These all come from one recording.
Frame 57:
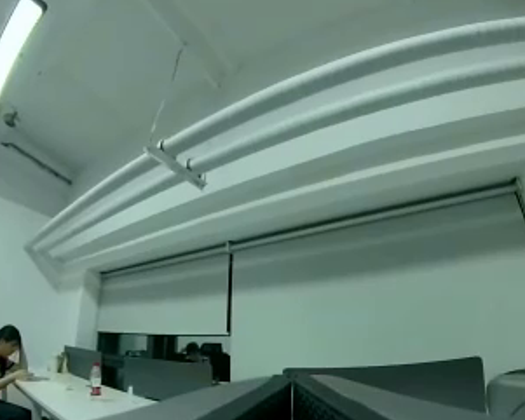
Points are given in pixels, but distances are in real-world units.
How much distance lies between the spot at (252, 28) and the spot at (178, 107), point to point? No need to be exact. About 3 ft apart.
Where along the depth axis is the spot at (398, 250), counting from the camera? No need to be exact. Roughly 4 ft from the viewpoint.
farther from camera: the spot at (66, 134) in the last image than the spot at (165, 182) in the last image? Yes
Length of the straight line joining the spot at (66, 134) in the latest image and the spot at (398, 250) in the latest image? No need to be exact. It comes to 12 ft.
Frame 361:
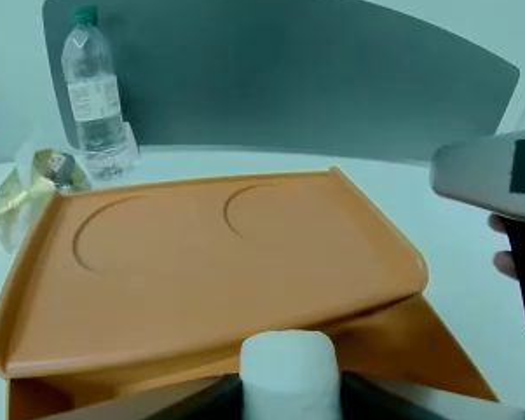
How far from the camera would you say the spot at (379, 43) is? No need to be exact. About 1 ft from the camera.
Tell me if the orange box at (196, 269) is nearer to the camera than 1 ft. Yes
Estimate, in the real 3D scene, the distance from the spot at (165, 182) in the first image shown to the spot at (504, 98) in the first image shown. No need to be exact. Straight line: 6 ft.
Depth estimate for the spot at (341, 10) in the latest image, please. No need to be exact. Looks like 1 ft.
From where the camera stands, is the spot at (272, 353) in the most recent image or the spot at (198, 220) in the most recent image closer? The nearer one is the spot at (272, 353) in the most recent image.
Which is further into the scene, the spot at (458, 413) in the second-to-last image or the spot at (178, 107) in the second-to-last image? It would be the spot at (178, 107) in the second-to-last image.
